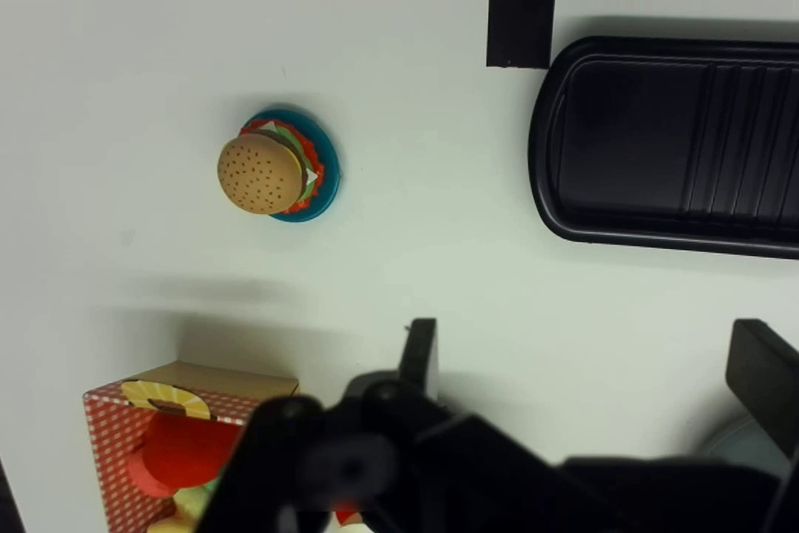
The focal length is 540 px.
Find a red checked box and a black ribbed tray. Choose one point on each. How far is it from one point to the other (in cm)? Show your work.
Red checked box: pixel (118, 451), depth ≈ 52.8 cm
Black ribbed tray: pixel (629, 141), depth ≈ 43.3 cm
Offset in the image plane ≈ 54.7 cm
Depth offset = 52.8 - 43.3 = 9.5 cm
Total distance = sqrt(offset in the image plane^2 + depth offset^2) = sqrt(54.7^2 + 9.5^2) = 55.5 cm
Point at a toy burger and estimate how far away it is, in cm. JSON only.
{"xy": [260, 173], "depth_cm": 43.0}
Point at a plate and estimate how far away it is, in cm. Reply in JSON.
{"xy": [743, 453], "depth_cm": 51.0}
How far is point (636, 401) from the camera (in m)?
0.516
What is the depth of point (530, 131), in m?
0.424
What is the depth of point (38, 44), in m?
0.488
